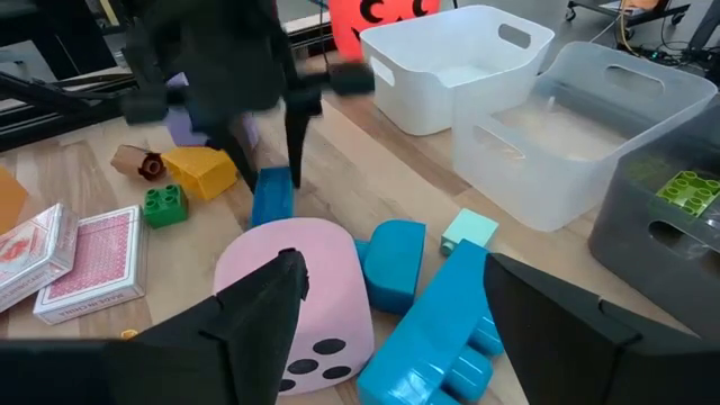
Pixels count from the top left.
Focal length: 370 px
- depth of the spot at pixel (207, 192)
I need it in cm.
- Its depth is about 35.0 centimeters.
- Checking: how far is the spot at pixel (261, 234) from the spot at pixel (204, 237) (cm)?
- Looks like 13.1 centimeters.
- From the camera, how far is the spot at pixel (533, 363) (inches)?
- 3.2 inches, roughly.
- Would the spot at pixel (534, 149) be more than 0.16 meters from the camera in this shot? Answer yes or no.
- Yes.
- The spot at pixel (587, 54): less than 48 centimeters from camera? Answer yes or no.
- Yes.
